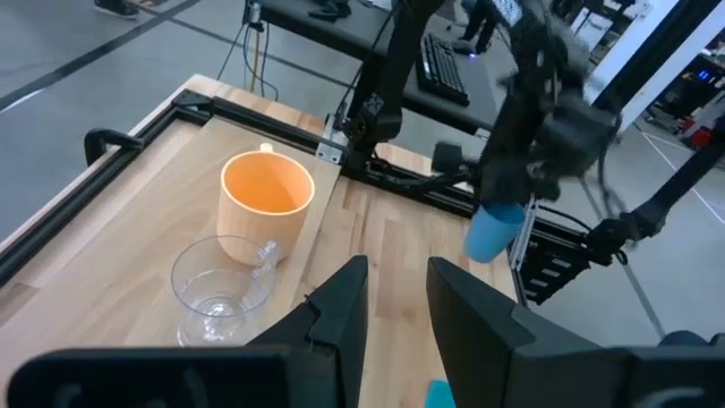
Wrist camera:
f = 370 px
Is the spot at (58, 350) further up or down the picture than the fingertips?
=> Down
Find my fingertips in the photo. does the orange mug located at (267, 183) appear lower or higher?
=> Higher
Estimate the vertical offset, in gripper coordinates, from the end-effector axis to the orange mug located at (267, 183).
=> 1.9 in down
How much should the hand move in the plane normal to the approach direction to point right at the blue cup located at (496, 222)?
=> 6.7 in right; 5.4 in down
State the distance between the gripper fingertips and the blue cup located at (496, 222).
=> 17.0 in
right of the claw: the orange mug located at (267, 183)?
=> No
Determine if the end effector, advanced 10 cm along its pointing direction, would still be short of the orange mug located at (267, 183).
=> Yes
